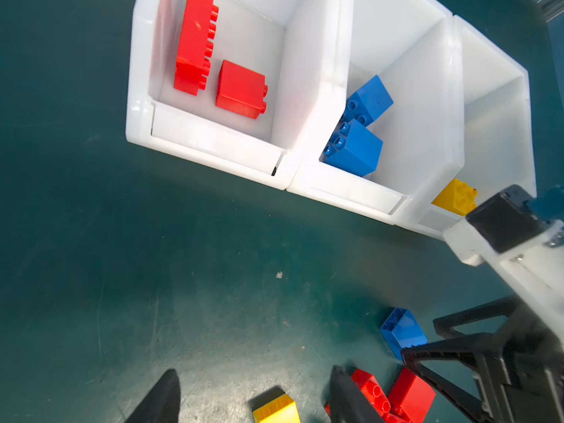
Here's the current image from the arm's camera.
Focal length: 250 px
[INFO] depth diff the point at (411, 338) - the point at (69, 49) (cm): 8.1
[INFO] depth at the point at (405, 181) (cm): 24.2
[INFO] the point at (513, 147) z-depth (cm): 28.6
[INFO] distance the point at (405, 181) to the point at (513, 147) (cm): 13.6
[INFO] the point at (489, 125) distance to camera (cm): 30.9
[INFO] sensor-to-point at (255, 192) distance (cm): 22.1
[INFO] viewer distance to the point at (172, 371) (cm): 8.9
